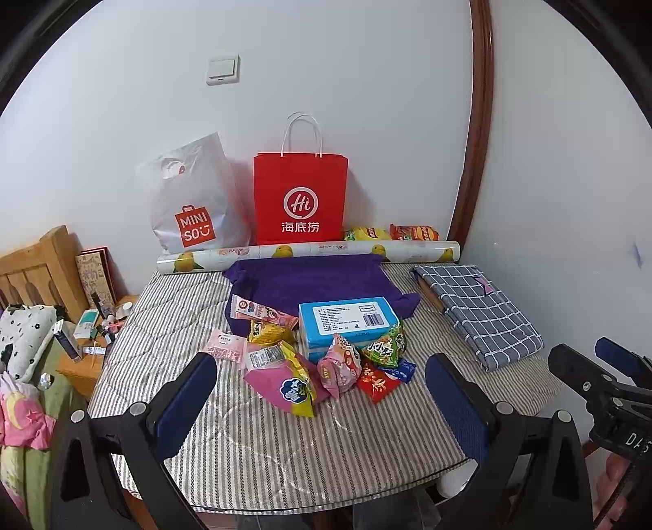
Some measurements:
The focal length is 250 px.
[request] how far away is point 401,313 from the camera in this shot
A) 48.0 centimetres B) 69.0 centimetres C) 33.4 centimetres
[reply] A) 48.0 centimetres
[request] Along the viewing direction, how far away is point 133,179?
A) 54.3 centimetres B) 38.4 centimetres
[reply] A) 54.3 centimetres
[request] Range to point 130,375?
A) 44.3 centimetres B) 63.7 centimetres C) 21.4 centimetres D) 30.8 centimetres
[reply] D) 30.8 centimetres
